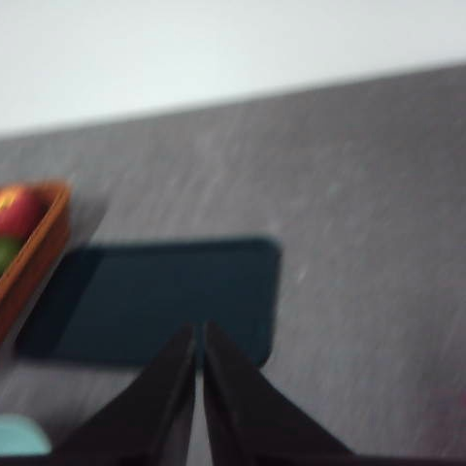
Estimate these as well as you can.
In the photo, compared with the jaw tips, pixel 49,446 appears lower.
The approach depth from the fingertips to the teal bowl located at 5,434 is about 6 inches.
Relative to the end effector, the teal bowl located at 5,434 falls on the left.
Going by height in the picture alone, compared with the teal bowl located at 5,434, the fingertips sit higher.
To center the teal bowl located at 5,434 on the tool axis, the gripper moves 6 inches left and 8 inches down.
